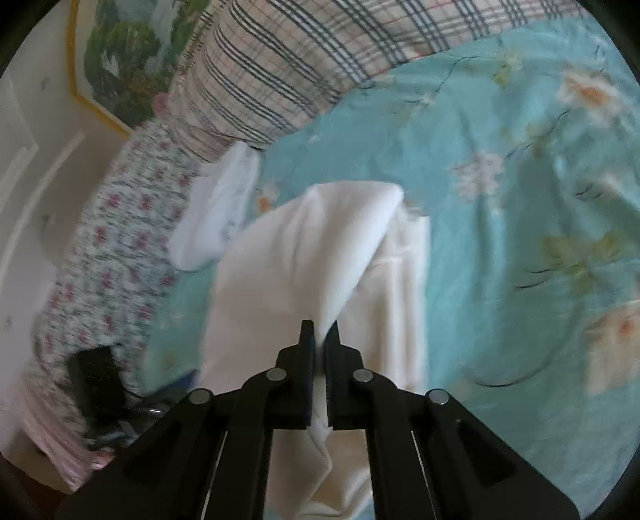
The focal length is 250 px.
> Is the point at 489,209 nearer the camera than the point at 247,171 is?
yes
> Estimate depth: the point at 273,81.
Depth: 41.2 cm.
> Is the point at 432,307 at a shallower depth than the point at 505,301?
no
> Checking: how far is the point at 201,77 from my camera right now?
44.5 cm, roughly.
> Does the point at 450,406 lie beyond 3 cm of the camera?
yes
